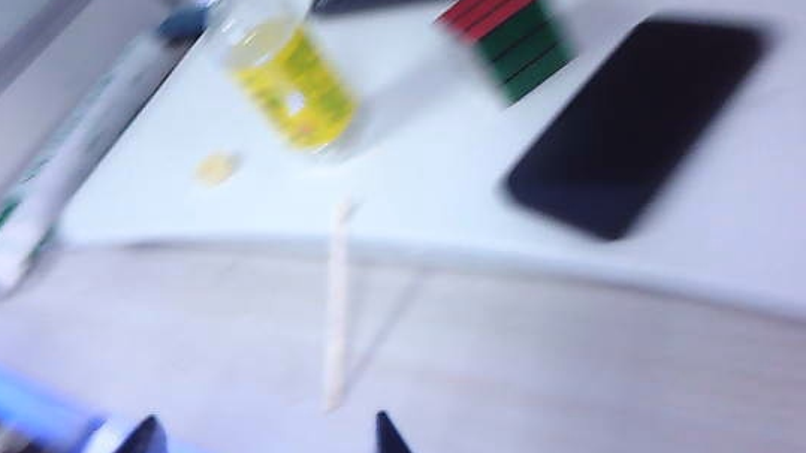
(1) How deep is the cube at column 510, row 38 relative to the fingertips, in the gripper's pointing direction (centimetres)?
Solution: 35.1 centimetres
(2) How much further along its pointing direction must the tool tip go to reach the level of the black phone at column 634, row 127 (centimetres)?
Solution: 26.9 centimetres
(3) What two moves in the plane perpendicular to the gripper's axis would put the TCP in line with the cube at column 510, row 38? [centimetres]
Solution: 11.4 centimetres right / 8.3 centimetres down
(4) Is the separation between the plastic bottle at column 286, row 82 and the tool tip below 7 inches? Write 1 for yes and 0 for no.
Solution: 0
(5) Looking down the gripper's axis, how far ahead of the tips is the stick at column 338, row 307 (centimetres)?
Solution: 30.6 centimetres
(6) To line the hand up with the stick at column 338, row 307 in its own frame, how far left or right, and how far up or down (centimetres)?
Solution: 0.4 centimetres right / 27.7 centimetres down
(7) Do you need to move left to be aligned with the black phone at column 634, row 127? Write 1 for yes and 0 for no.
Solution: 0
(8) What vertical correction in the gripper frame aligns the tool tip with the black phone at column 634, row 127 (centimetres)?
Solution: 10.2 centimetres down
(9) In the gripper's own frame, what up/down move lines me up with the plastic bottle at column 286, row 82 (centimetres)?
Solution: 12.4 centimetres down
